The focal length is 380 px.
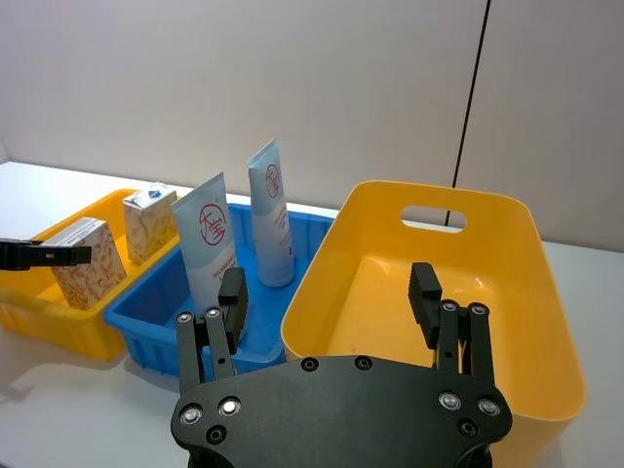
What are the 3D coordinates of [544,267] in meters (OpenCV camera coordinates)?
(0.181, 0.028, 0.297)

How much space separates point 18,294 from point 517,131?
61.5cm

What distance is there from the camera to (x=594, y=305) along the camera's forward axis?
0.447 meters

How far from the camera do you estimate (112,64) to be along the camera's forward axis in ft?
2.118

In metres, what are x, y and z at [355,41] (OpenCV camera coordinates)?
(0.056, -0.259, 0.518)

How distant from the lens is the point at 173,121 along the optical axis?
66.9 centimetres

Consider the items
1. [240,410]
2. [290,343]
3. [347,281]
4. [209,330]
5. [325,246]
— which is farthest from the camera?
[347,281]

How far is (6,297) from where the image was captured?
14.45 inches

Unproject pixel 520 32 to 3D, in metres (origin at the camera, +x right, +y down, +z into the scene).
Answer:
(0.250, -0.242, 0.460)

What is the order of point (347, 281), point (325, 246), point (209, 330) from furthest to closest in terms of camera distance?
1. point (347, 281)
2. point (325, 246)
3. point (209, 330)

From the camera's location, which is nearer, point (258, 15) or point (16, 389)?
point (16, 389)

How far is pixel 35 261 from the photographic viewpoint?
33.3cm

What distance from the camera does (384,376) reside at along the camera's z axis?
0.115 m

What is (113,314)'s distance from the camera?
1.110ft

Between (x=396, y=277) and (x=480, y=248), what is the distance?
9.9cm

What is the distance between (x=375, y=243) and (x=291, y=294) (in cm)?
12.2

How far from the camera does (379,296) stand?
0.431m

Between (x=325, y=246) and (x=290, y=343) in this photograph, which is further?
(x=325, y=246)

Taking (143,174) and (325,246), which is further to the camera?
(143,174)

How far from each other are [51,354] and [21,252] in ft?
0.424

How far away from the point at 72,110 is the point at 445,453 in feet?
2.779

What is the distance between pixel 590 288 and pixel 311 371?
49.6 cm

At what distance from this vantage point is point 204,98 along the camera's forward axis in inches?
24.76
